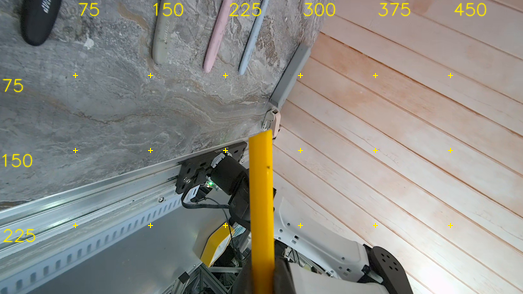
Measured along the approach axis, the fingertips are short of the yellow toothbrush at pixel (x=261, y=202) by 0.005 metres.
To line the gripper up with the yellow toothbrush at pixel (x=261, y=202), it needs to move 0.001 metres to the left.
